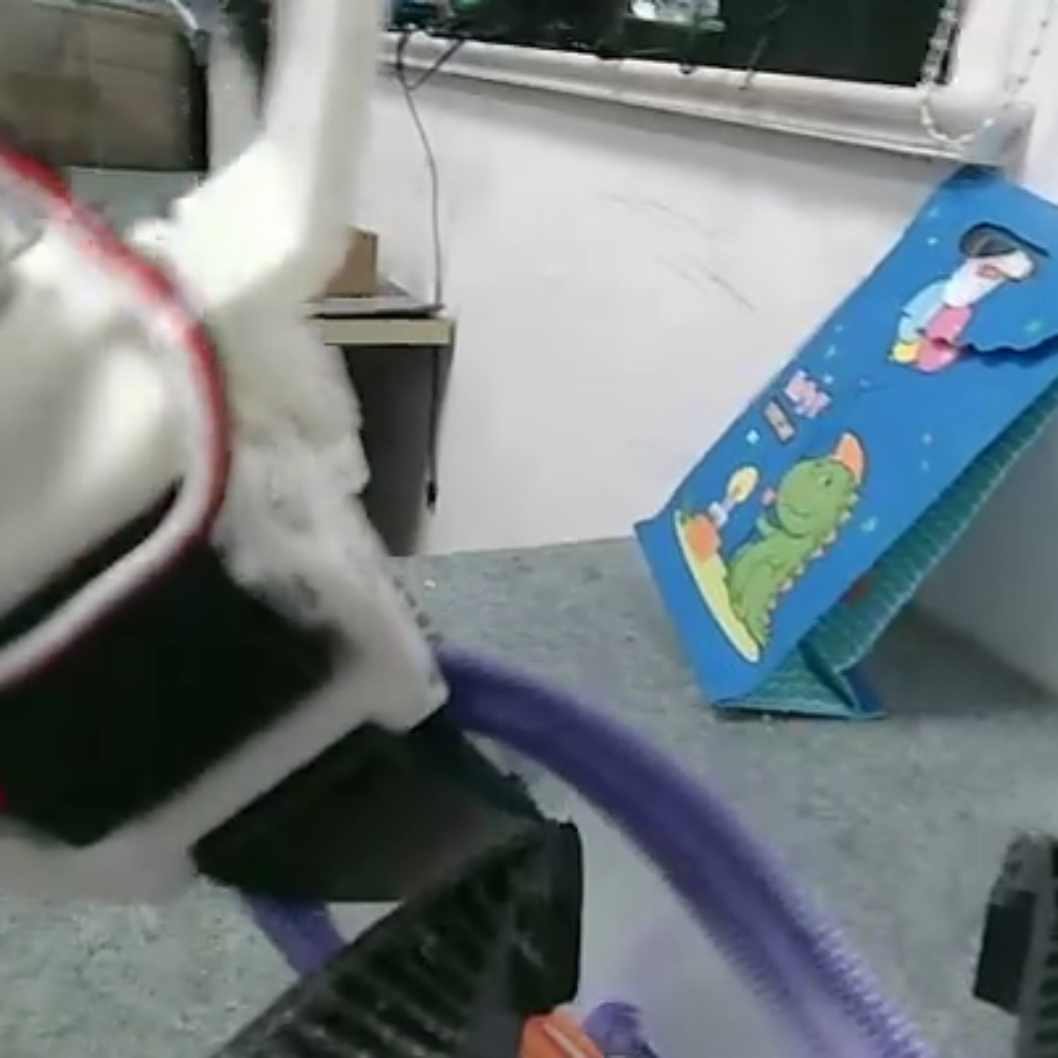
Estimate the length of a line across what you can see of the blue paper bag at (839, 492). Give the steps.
Physical span ≈ 27.8 cm
Edges: (701, 689), (1044, 201)
Apparent span = √((1044 − 701)² + (689 − 201)²) = 596 px
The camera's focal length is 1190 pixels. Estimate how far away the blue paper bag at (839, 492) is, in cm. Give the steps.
Distance from the camera = focal length × physical span / apparent span = 1190 × 27.8 / 596 = 55.5 cm
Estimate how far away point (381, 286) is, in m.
1.317
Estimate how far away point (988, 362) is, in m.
0.532
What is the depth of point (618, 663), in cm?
59.0
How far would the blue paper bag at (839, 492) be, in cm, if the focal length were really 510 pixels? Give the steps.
Distance from the camera = focal length × physical span / apparent span = 510 × 27.8 / 596 = 23.8 cm
